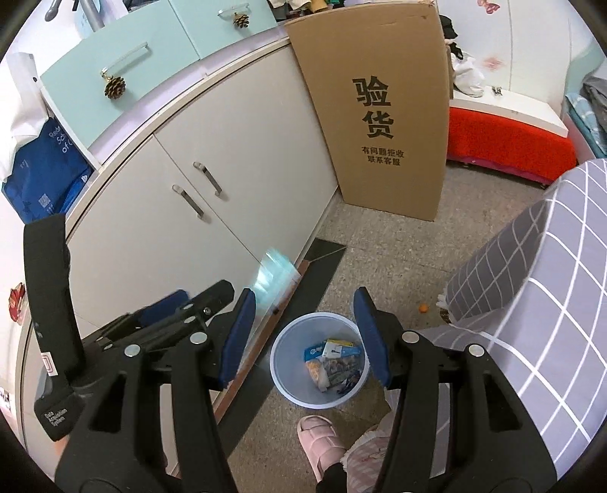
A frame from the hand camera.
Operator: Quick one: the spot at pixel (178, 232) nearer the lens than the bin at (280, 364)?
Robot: Yes.
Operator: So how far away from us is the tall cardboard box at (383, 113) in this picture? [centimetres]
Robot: 62.3 centimetres.
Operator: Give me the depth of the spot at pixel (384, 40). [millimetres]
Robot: 419 millimetres.
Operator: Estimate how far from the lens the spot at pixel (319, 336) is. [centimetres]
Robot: 67.9 centimetres.
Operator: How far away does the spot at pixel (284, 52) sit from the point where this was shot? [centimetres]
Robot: 56.1 centimetres.
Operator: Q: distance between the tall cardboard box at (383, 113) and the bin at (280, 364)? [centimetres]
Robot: 77.7 centimetres.
